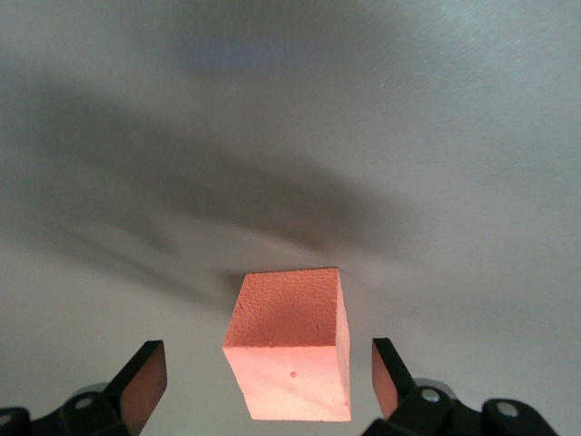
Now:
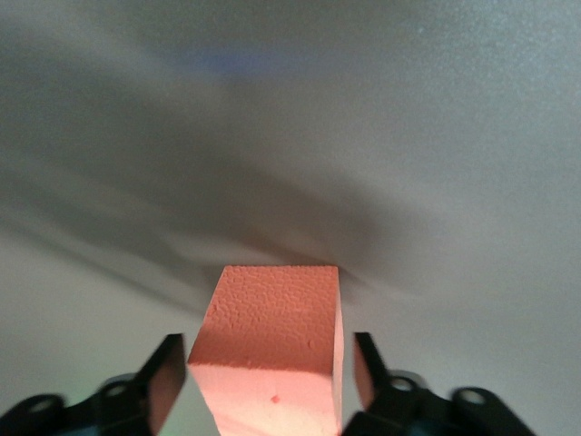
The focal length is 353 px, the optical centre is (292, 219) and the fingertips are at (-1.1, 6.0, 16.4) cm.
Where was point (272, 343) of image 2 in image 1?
[288, 328]
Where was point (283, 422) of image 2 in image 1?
[301, 395]
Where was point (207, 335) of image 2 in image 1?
[236, 326]
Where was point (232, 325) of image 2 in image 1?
[256, 317]
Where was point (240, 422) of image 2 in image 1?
[266, 398]
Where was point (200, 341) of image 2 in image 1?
[230, 331]
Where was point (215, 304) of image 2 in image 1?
[241, 303]
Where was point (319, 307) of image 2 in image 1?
[324, 299]
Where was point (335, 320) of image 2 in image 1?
[337, 308]
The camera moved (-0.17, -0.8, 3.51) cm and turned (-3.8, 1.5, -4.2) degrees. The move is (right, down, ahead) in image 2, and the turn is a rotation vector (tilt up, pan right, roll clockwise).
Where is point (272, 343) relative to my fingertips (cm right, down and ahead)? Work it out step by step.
In image 1: (288, 328)
Lens distortion: small
With the camera's turn undone = (288, 328) rotated by (3.8, -1.5, 4.2) degrees = (272, 302)
Parallax in y = 302 - 343 = -41 px
Pixels from centre = 302 - 219 = 83 px
Depth = (focal length * move down - pixels from centre * move ahead) / parallax = (353 * (-0.8) - 83 * 3.51) / (-41) = (-282.4 - 291.33) / (-41) = -573.73 / (-41) = 14.0 cm
Right of the camera = (x - centre x) * depth / focal length = (272 - 292) * 14.0 / 353 = -0.8 cm
Down from the camera = (y - centre y) * depth / focal length = (343 - 219) * 14.0 / 353 = 4.9 cm
From the fingertips = (right, down, depth) - fingertips = (-0.8, 4.9, 14.0) - (-1.1, 6.0, 16.4) = (0.3, -1.1, -2.4) cm
Between the fingers? maybe
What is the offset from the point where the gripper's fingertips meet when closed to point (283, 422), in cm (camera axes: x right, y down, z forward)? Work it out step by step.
In image 1: (301, 395)
Lens distortion: small
With the camera's turn undone = (301, 395) rotated by (3.8, -1.5, 4.2) degrees = (280, 367)
Parallax in y = 367 - 422 = -55 px
Pixels from centre = 367 - 219 = 148 px
Depth = (focal length * move down - pixels from centre * move ahead) / parallax = (353 * (-0.8) - 148 * 3.51) / (-55) = (-282.4 - 519.48) / (-55) = -801.88 / (-55) = 14.6 cm
Right of the camera = (x - centre x) * depth / focal length = (283 - 292) * 14.6 / 353 = -0.4 cm
Down from the camera = (y - centre y) * depth / focal length = (422 - 219) * 14.6 / 353 = 8.4 cm
From the fingertips = (right, down, depth) - fingertips = (-0.4, 8.4, 14.6) - (-1.1, 6.0, 16.4) = (0.7, 2.4, -1.8) cm
Between the fingers? no
